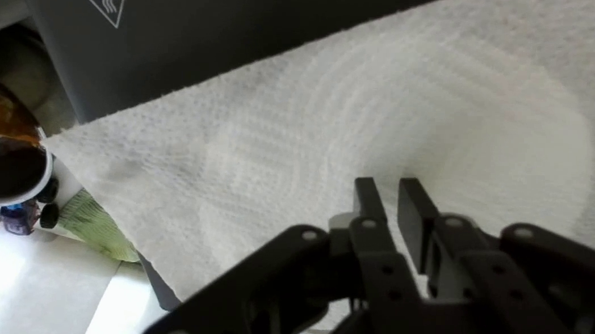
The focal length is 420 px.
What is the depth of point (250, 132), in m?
0.162
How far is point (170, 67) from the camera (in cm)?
16.4
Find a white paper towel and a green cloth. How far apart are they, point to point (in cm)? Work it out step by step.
White paper towel: at (491, 93), depth ~ 15.1 cm
Green cloth: at (85, 220), depth ~ 49.4 cm
Offset across the image ~ 34.7 cm
Depth offset = 49.4 - 15.1 = 34.3 cm
Straight-line distance = sqrt(offset across the image**2 + depth offset**2) = sqrt(34.7**2 + 34.3**2) = 48.8 cm
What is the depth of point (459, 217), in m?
0.131
